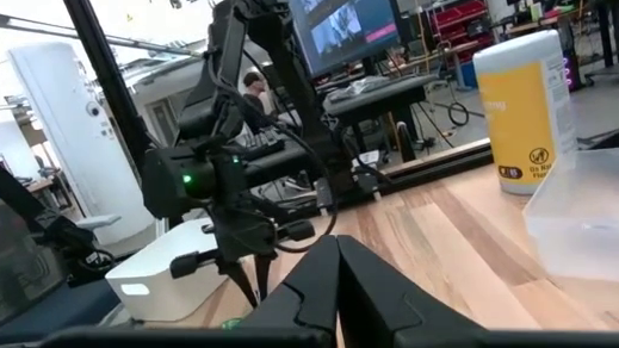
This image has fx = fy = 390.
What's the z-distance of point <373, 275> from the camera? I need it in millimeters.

77 millimeters

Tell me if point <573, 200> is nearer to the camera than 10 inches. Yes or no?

No

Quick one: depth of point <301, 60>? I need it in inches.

26.5 inches

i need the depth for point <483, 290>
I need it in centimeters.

40.1 centimeters

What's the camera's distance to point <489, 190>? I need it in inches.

25.0 inches

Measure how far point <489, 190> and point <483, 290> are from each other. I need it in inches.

10.8 inches

